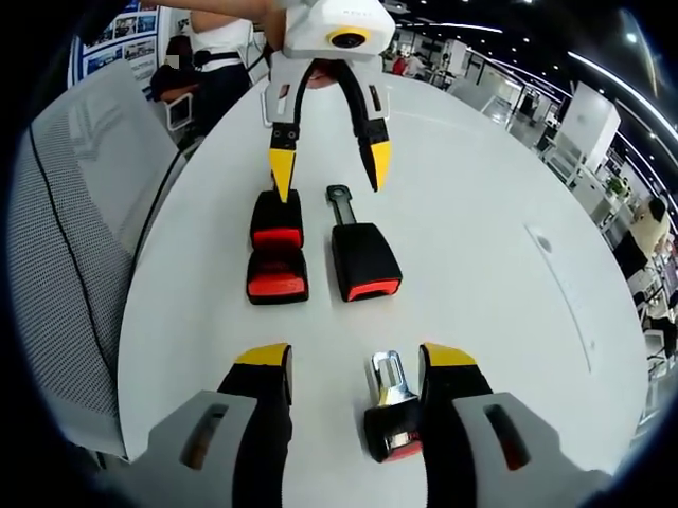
Compute the depth of pixel (382, 359) in camera coordinates. No need to be exact. Write numbers in words. Answer: sixteen centimetres
Compute the depth of pixel (219, 235) in camera coordinates. No need to be exact. Write numbers in words. Answer: twenty-two centimetres
Compute the depth of pixel (190, 330) in camera coordinates. No need to be exact. Write numbers in words. Answer: fifteen centimetres
Compute the depth of pixel (328, 439) in camera coordinates. No need to be exact. Write numbers in words. Answer: twelve centimetres
Compute the depth of pixel (411, 207) in camera coordinates. No need to be exact. Write numbers in words. Answer: twenty-nine centimetres
